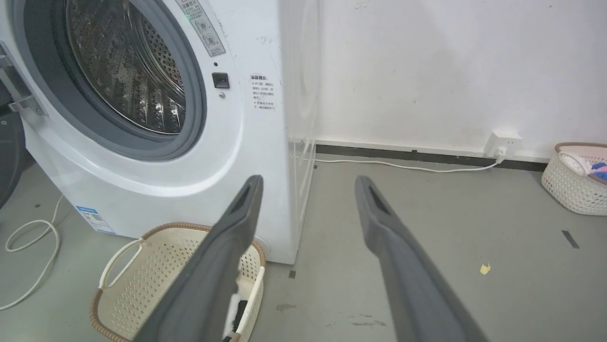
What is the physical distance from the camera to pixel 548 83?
2.318ft

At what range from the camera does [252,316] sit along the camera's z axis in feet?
1.408

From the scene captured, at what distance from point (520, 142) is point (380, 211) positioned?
1048 millimetres

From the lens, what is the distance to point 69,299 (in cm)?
54.3

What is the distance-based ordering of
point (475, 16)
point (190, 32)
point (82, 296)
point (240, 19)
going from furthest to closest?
1. point (475, 16)
2. point (82, 296)
3. point (190, 32)
4. point (240, 19)

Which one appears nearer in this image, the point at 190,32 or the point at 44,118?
the point at 190,32

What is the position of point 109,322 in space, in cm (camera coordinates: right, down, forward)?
(-35.2, 28.3, 40.4)

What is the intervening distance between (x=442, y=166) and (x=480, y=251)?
1.214ft

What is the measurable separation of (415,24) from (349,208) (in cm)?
59.2

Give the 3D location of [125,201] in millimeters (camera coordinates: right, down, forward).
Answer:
(-414, 80, 537)

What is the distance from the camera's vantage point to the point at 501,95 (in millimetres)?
751

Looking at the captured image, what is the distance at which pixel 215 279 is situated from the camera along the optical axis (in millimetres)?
63

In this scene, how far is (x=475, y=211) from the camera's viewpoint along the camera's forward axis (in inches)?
29.54

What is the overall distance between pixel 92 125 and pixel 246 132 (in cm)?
35.0

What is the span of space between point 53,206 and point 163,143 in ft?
2.291

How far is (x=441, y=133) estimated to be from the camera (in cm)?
85.7

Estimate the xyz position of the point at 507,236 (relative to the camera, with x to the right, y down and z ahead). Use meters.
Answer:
(0.615, 0.207, 0.671)

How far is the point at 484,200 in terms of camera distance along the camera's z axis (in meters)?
0.781

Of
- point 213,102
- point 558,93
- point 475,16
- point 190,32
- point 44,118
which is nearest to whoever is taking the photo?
point 190,32

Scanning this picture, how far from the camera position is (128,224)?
60.4cm

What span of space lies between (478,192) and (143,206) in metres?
1.036

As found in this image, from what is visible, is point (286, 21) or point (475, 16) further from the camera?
point (475, 16)

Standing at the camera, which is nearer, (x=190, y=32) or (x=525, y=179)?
(x=190, y=32)
